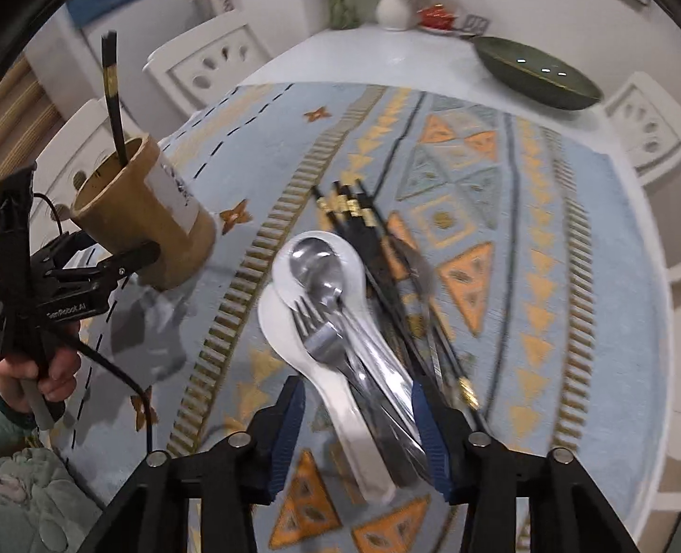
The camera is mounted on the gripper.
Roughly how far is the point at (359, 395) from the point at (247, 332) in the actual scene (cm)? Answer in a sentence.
The point at (359, 395) and the point at (247, 332) are 10.1cm apart.
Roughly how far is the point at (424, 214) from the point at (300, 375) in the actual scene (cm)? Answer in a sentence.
The point at (424, 214) and the point at (300, 375) are 17.0cm apart.
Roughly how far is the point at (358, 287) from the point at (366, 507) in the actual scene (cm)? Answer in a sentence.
The point at (358, 287) and the point at (366, 507) are 15.3cm apart.
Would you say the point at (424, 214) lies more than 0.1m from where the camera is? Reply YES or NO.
YES.
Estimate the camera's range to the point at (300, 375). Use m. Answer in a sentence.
Relative to the camera, the point at (300, 375) sits at a depth of 0.194m.
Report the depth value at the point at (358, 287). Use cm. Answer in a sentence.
Looking through the camera, the point at (358, 287) is about 20.2cm away.
